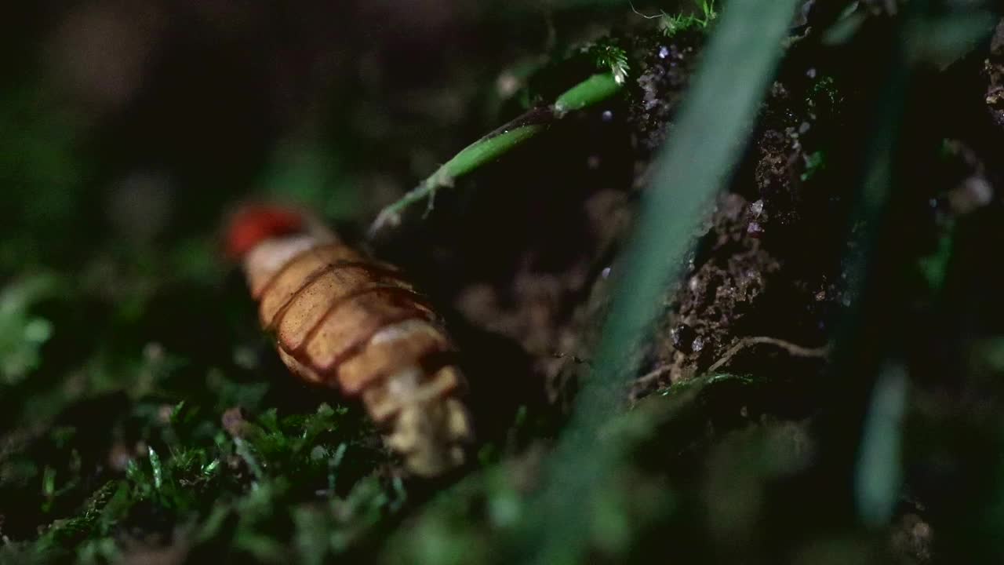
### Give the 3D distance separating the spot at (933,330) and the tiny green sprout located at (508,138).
2.0 cm.

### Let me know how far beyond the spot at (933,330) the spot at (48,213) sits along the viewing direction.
2.8 cm.

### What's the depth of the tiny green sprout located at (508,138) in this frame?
5.0 cm.

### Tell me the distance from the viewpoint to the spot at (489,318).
5.7 cm.

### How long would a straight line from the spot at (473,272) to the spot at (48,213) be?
3.1 cm.

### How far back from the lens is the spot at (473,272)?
5.9 cm.

